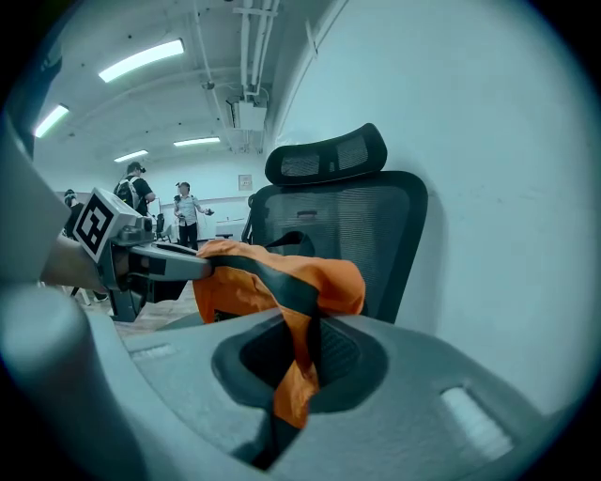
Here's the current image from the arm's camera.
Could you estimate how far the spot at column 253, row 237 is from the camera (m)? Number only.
0.506
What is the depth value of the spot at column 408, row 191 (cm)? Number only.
28.5
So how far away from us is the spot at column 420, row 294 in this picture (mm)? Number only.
324
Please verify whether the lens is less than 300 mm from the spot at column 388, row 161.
no
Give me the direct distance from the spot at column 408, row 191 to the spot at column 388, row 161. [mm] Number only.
177
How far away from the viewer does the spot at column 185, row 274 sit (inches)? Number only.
5.5
